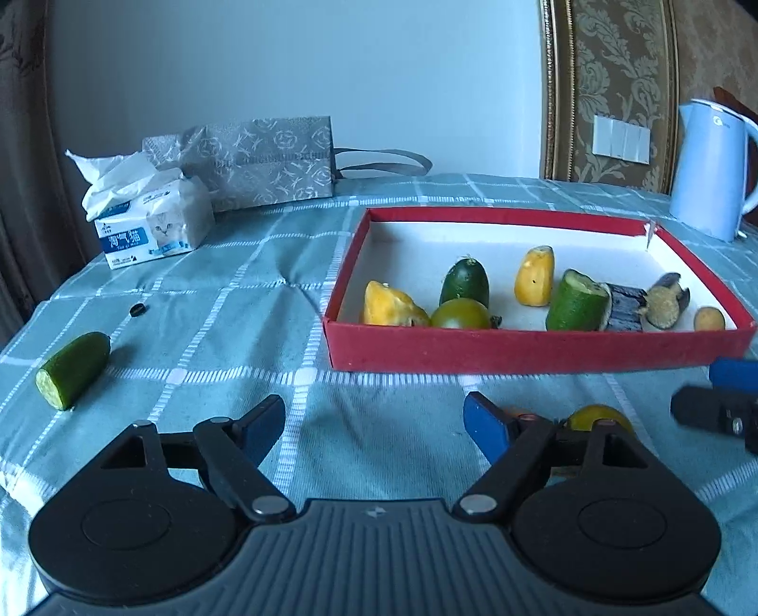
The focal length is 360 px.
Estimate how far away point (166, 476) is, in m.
0.06
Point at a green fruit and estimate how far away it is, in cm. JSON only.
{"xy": [467, 276], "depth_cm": 20.3}
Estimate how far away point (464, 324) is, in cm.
17.8
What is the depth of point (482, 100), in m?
0.62
